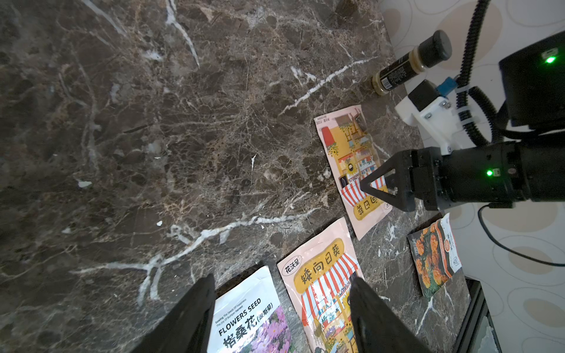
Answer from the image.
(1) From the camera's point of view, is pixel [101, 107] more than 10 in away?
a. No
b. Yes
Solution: a
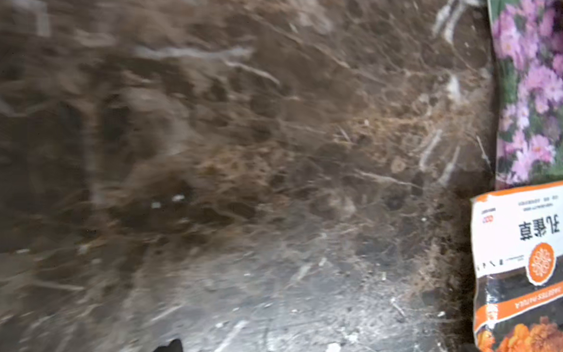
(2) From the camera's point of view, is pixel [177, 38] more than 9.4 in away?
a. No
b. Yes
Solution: a
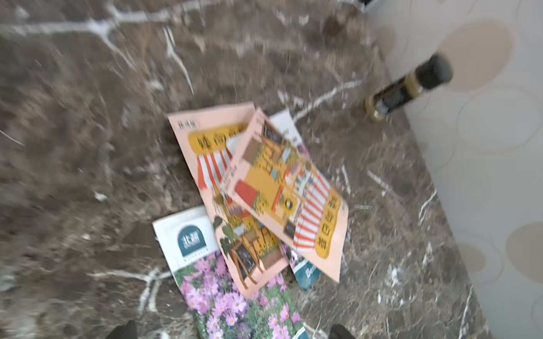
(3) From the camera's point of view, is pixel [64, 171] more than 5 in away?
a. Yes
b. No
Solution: a
